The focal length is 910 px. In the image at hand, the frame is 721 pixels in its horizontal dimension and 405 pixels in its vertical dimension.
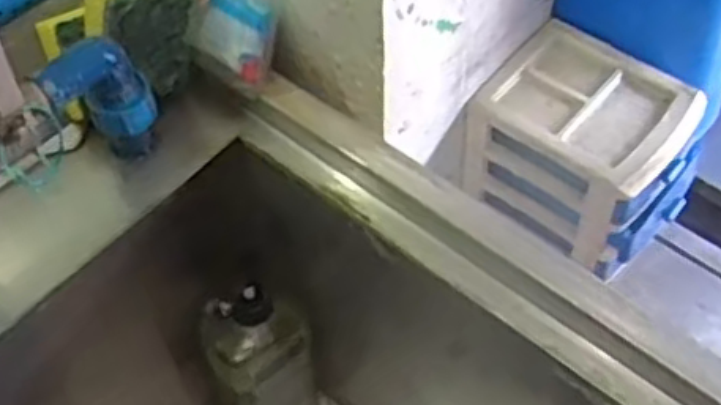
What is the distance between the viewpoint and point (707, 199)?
0.97 metres

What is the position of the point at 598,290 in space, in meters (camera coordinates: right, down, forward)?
(0.151, 0.056, 0.576)

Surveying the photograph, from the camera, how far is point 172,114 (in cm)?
71.2

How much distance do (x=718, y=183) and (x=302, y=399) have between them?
0.49 metres

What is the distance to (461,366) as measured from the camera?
3.296ft

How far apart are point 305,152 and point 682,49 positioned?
15.68 inches

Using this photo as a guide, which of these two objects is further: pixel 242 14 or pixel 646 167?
pixel 646 167

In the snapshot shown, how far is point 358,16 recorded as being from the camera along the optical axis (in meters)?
0.62

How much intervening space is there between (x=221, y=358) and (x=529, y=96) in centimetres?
36.1

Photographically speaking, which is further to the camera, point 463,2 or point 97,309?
point 97,309

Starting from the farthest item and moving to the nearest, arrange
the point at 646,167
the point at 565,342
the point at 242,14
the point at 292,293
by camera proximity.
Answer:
the point at 292,293, the point at 646,167, the point at 242,14, the point at 565,342

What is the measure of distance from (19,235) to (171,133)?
0.14 meters

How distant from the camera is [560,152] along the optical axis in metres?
0.77

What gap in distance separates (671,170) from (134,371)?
55.5cm

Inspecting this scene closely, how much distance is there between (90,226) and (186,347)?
294 millimetres

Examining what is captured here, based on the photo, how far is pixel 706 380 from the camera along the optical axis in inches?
21.18

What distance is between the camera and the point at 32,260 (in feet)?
2.12

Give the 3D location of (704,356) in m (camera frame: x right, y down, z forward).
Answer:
(0.206, 0.093, 0.542)

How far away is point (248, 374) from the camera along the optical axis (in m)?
0.81

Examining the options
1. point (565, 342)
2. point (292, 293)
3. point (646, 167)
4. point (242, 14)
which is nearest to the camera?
point (565, 342)

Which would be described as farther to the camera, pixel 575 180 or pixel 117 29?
pixel 575 180

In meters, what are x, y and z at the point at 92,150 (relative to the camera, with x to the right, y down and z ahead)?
(-0.205, -0.040, 0.702)

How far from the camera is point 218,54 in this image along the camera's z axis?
680mm
